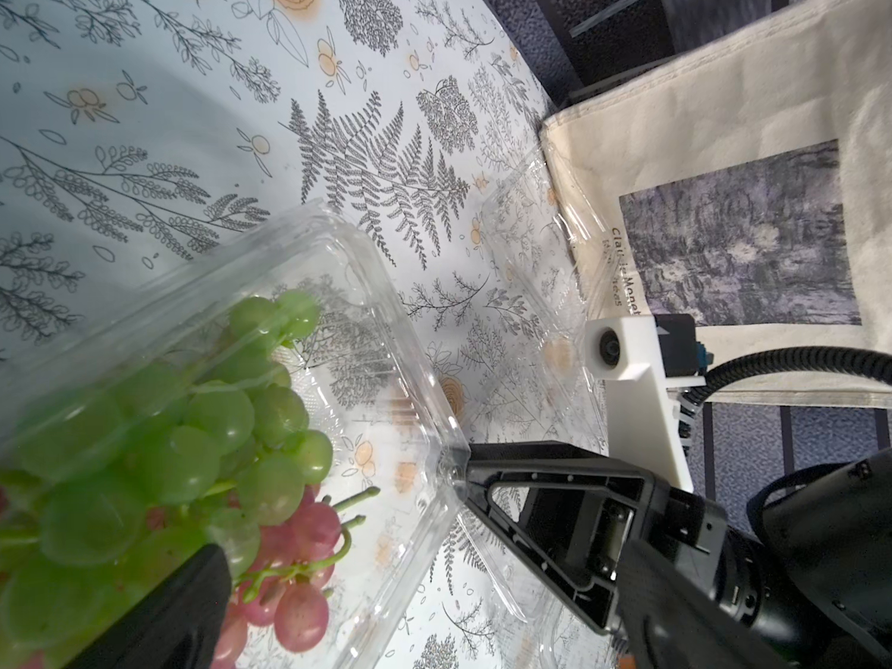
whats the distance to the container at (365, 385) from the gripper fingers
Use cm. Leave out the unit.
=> 13.9
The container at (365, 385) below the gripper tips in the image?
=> no
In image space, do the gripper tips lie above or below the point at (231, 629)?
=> above
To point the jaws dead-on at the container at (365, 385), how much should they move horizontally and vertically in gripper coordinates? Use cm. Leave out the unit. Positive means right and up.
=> -2.9, -4.1
